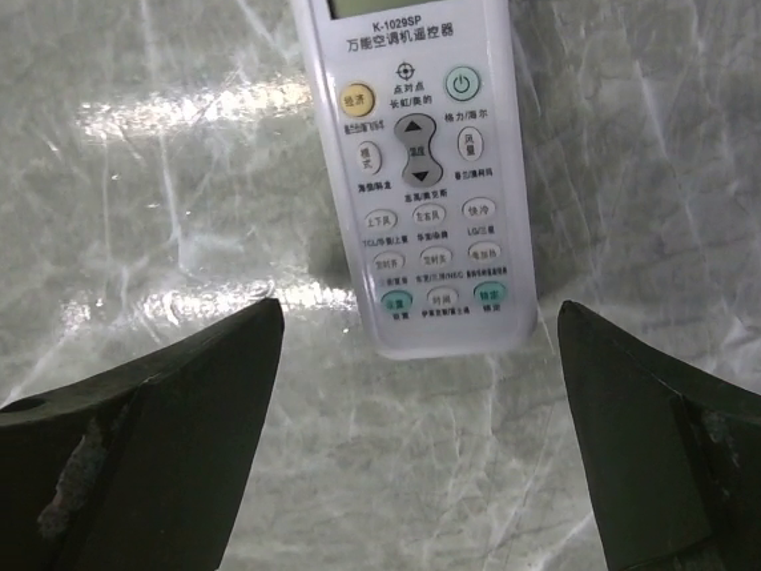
The white remote control @ x=401, y=11 is located 3.1 in from the end effector's fingertips.
